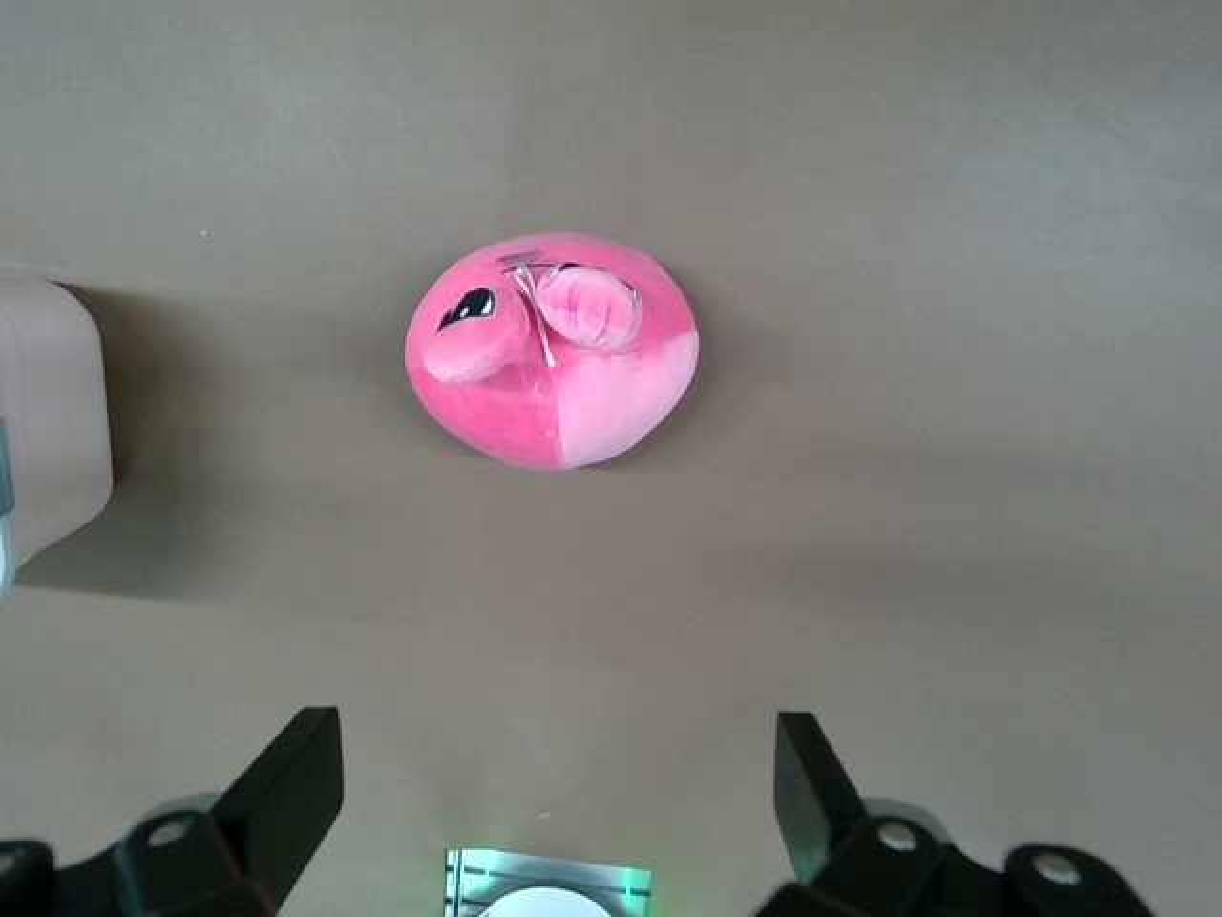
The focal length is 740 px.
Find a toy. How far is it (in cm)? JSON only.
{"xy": [554, 344], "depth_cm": 40.4}
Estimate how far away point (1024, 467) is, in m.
0.564
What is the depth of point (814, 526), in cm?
58.6
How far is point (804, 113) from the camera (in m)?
0.504
